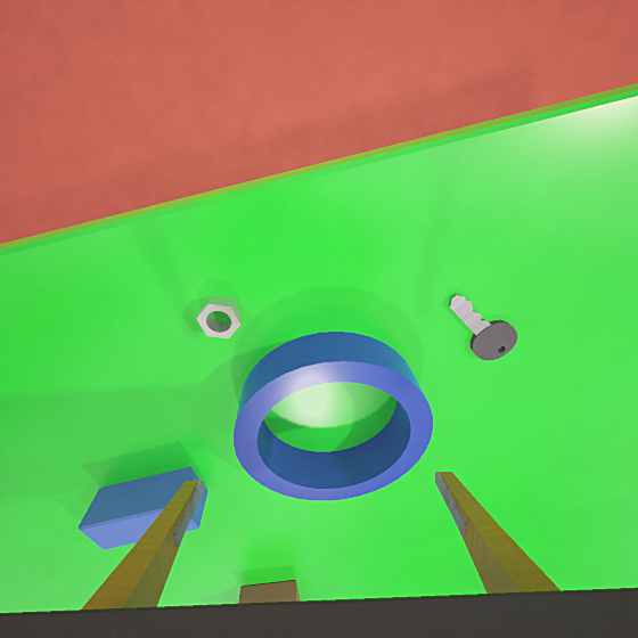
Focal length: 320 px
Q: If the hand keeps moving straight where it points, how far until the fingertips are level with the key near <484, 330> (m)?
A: 0.036 m
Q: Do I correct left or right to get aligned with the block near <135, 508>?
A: left
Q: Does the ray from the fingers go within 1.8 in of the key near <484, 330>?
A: no
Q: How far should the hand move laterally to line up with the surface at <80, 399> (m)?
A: left: 0.122 m
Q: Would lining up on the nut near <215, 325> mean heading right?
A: no
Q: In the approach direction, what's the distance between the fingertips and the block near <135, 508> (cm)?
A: 3.7 cm
